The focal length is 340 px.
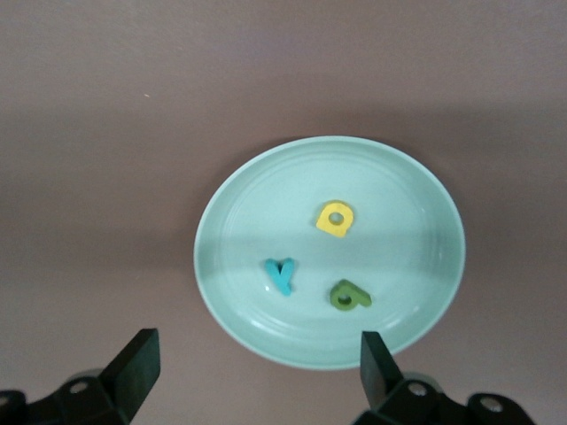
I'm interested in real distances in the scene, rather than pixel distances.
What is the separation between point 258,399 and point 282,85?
30.4 centimetres

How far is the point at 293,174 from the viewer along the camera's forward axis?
24.4cm

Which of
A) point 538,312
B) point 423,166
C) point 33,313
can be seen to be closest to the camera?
point 423,166

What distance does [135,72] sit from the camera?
0.758 feet

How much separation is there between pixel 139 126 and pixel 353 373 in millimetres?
289

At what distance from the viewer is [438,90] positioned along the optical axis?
227 mm

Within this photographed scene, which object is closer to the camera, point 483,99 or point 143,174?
point 483,99

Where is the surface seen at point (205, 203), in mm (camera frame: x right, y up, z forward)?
(-63, 8, 266)

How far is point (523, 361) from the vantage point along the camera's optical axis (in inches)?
12.38

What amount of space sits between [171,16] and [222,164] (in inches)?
3.95

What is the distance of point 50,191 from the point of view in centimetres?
26.9

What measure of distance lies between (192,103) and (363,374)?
0.198 m

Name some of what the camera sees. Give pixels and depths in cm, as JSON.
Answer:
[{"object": "green plate", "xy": [402, 222], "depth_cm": 25.8}]

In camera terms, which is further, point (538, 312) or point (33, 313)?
point (33, 313)

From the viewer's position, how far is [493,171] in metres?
0.247

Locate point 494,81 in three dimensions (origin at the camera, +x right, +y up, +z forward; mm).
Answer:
(138, 87, 224)

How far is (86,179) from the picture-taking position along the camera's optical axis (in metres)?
0.263

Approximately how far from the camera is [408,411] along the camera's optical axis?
0.311 feet
